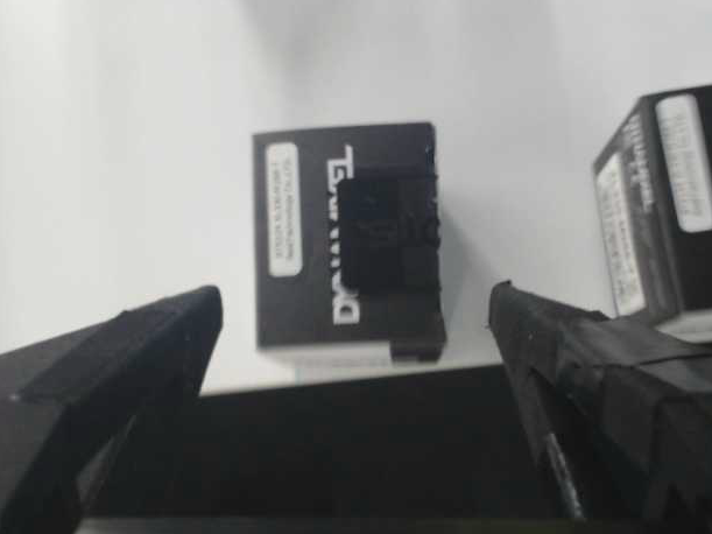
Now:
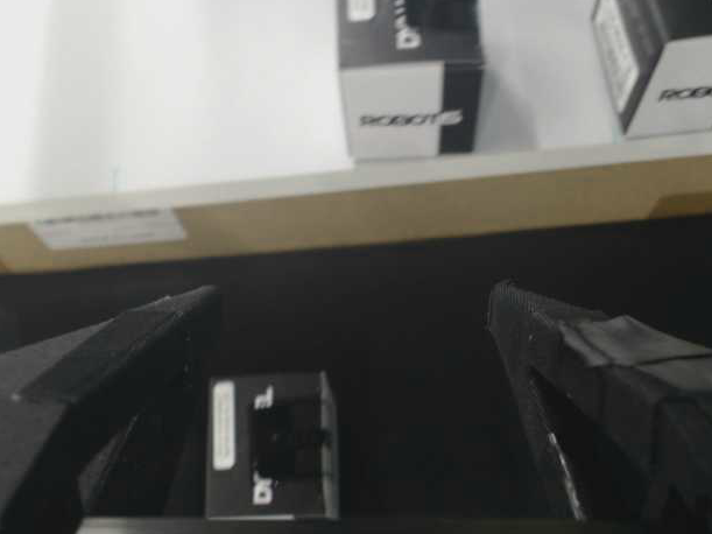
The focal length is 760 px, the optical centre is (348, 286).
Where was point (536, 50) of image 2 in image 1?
[522, 213]
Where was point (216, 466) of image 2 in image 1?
out of view
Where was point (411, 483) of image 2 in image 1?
out of view
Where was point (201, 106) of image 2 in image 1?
[112, 288]
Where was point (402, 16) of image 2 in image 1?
[338, 272]
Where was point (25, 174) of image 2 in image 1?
out of view
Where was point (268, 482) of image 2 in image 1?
out of view
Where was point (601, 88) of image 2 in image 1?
[601, 268]
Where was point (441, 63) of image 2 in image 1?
[388, 346]
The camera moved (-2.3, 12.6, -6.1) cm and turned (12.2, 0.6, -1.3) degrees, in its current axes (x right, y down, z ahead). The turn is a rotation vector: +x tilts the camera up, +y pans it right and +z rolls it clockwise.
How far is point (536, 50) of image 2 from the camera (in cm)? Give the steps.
Match in image 1: (522, 213)
Lens distortion: small
With the camera's turn undone = (522, 213) rotated by (-12.2, -0.6, 1.3) degrees = (514, 379)
Disparity in y = 379 - 50 = 329 px
Pixels from centre = 379 - 286 = 93 px
Depth = (focal length * move down - pixels from centre * move ahead) / disparity = (760 * 12.6 - 93 * (-6.1)) / 329 = (9576 - (-567.3)) / 329 = 10143.3 / 329 = 30.8 cm
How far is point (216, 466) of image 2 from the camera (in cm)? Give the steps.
Match in image 1: out of view, so can't triangulate
Estimated depth ~ 30.6 cm
